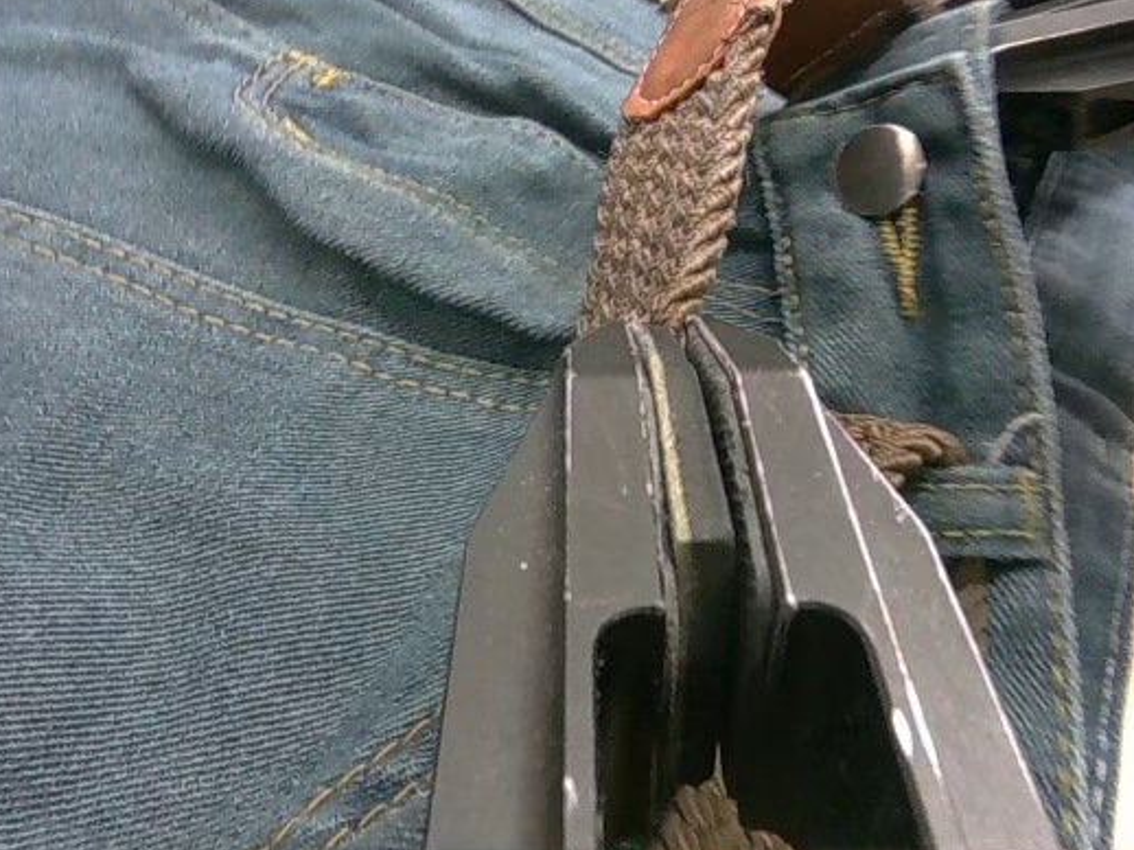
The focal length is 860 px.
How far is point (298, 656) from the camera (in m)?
0.127
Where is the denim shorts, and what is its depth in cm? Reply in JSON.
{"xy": [261, 130], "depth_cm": 19.3}
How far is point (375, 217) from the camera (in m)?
0.181
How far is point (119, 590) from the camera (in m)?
0.129
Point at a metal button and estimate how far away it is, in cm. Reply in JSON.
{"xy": [881, 167], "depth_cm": 15.0}
